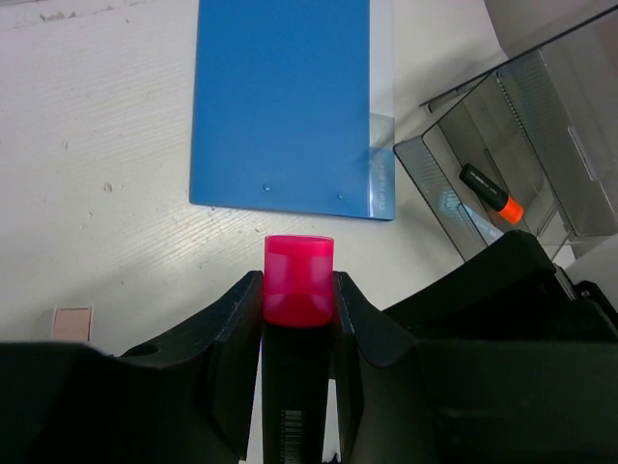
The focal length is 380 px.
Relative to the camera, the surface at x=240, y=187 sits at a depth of 37.4 centimeters.
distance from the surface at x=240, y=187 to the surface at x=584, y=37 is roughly 38.9 centimeters
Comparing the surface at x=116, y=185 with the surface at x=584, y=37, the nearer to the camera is the surface at x=116, y=185.
